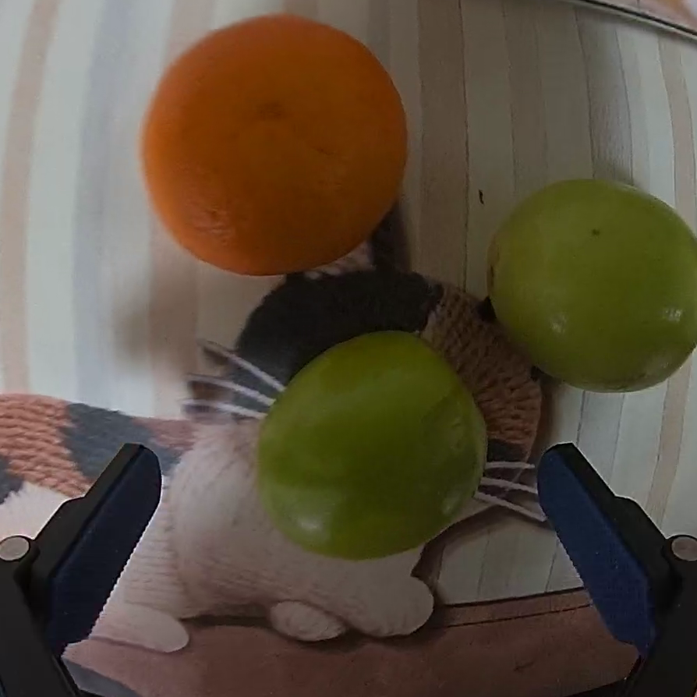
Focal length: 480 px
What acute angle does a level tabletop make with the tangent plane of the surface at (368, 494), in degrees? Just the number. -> 2
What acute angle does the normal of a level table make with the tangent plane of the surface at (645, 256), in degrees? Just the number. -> 76
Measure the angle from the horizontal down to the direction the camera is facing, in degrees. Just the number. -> 80
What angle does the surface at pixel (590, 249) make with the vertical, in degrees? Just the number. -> 60
